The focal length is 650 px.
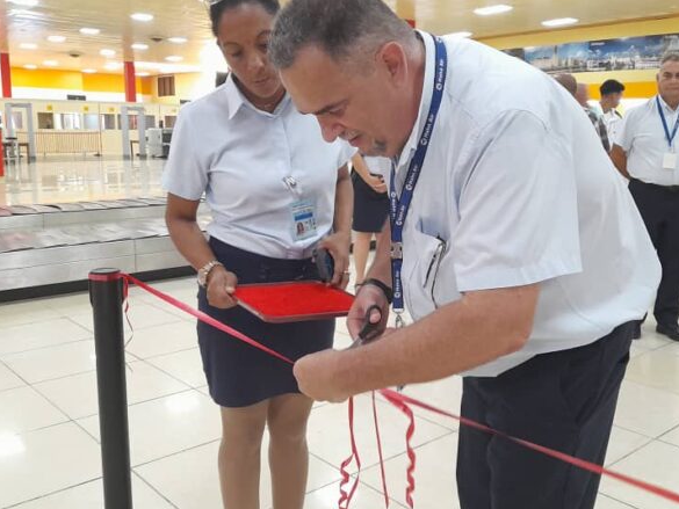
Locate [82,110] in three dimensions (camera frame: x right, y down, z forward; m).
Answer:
(-8.34, -4.69, 21.49)

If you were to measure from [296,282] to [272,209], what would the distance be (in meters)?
0.19

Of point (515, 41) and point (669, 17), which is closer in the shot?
point (669, 17)

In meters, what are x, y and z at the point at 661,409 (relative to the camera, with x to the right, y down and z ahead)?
(1.48, 0.72, 2.96)

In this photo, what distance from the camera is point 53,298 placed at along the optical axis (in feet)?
16.3

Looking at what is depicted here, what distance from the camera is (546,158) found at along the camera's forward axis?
0.80 meters

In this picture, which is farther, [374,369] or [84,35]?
[84,35]

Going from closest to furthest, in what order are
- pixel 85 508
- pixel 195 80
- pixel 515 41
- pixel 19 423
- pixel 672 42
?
pixel 85 508 < pixel 19 423 < pixel 672 42 < pixel 515 41 < pixel 195 80

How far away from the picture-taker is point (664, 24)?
1595cm

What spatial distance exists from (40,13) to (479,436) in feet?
59.1

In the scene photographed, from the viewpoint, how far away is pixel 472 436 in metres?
1.24

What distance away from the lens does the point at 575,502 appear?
111 centimetres

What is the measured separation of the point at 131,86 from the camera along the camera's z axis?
25.9m

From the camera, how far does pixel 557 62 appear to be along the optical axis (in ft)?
59.8

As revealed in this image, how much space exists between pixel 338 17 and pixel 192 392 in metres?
2.65

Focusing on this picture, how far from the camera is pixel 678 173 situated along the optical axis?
3.83 meters

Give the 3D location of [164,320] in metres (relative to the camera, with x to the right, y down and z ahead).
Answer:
(-1.18, 0.45, 4.44)

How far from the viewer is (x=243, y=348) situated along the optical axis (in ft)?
5.27

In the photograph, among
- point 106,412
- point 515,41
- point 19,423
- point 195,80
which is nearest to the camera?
point 106,412

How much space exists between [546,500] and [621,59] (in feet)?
59.2

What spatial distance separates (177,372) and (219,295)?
2102mm

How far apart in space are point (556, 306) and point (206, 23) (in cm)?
1808

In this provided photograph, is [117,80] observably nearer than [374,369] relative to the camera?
No
